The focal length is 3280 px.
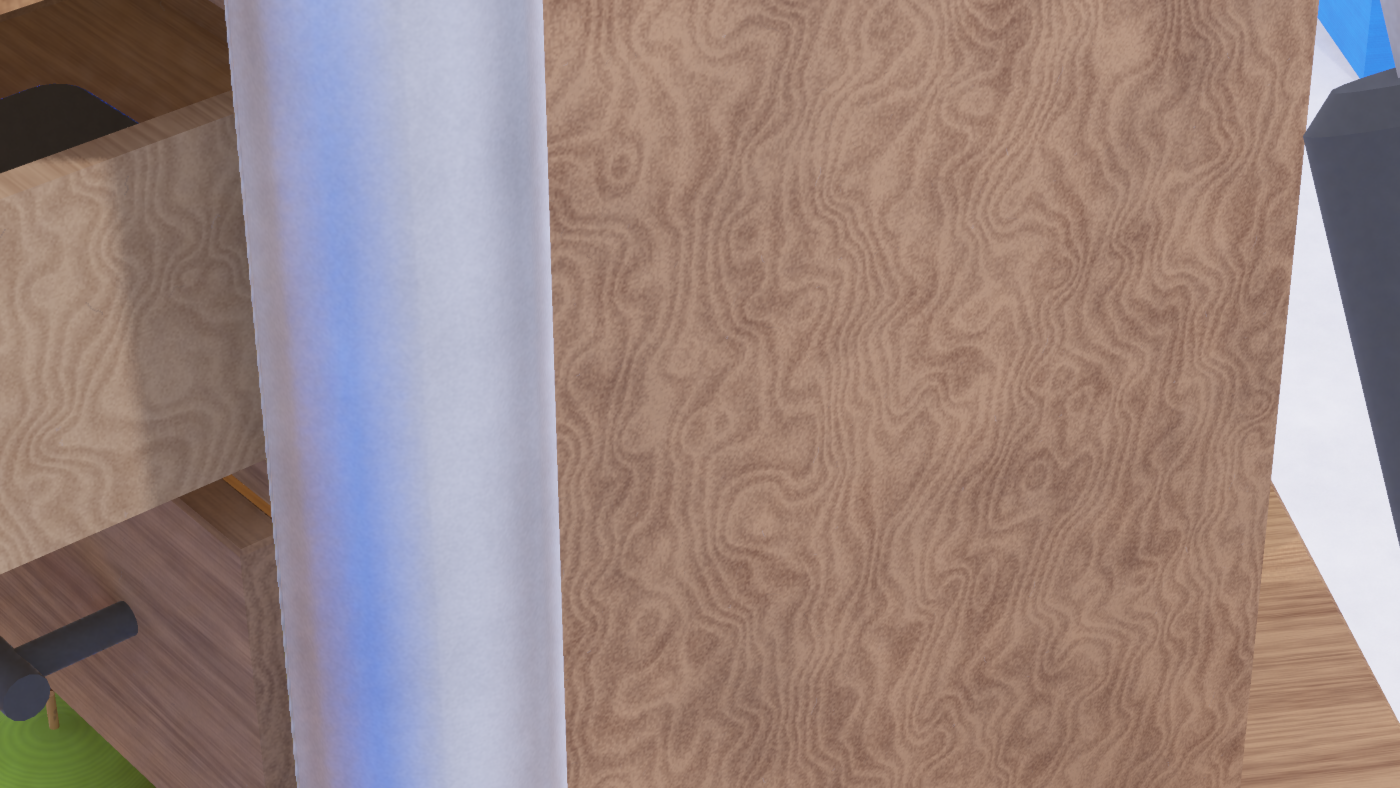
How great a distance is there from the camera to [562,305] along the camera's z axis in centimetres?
63.1

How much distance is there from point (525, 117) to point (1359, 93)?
234 millimetres

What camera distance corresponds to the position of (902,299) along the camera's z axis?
697mm

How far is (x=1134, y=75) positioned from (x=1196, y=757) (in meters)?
0.217

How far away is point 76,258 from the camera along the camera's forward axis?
1.912 feet

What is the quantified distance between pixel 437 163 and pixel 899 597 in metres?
0.289

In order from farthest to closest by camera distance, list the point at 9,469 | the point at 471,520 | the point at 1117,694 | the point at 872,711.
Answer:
1. the point at 1117,694
2. the point at 872,711
3. the point at 9,469
4. the point at 471,520

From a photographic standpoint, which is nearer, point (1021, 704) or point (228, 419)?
point (228, 419)

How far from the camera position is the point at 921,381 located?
0.713 meters

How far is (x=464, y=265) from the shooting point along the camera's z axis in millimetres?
488

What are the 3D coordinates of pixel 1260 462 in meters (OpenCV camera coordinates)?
(0.139, 0.017, 0.814)

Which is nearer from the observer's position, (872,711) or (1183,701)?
(872,711)

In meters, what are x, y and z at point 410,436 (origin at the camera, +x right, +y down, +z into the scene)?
(-0.044, 0.007, 0.502)

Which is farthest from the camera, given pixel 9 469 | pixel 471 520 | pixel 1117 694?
pixel 1117 694

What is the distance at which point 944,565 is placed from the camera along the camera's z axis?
0.747m

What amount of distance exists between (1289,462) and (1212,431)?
1.362 meters

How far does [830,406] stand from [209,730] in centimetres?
14.7

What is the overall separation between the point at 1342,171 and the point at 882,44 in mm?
397

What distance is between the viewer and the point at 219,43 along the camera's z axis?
773 mm

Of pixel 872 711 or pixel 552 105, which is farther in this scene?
pixel 872 711

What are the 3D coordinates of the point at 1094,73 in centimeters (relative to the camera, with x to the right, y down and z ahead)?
(8.5, -6.9, 70.6)

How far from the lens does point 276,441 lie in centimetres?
51.6

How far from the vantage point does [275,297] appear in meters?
0.497
